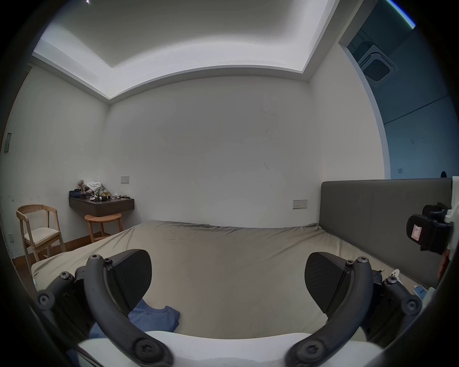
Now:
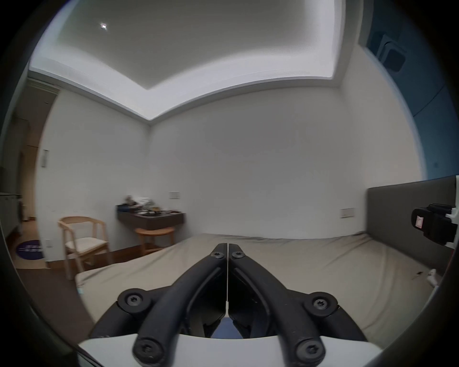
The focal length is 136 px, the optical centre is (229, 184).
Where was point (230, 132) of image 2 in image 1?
[185, 115]
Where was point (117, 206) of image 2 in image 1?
[70, 192]
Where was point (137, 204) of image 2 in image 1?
[89, 189]
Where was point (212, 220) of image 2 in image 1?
[161, 207]
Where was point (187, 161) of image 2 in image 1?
[139, 144]
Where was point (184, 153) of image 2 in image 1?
[137, 135]
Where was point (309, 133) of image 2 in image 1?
[266, 122]
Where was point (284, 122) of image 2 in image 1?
[242, 110]
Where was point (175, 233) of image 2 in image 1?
[123, 219]
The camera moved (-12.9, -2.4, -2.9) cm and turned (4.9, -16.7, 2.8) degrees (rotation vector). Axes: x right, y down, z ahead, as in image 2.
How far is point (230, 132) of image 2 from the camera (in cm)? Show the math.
Same point in image 1: (185, 115)
Lens distortion: too large to triangulate
Depth ≈ 164.3 cm
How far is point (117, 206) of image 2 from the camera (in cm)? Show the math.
Same point in image 1: (70, 192)
Lens distortion: too large to triangulate
Depth ≈ 160.8 cm
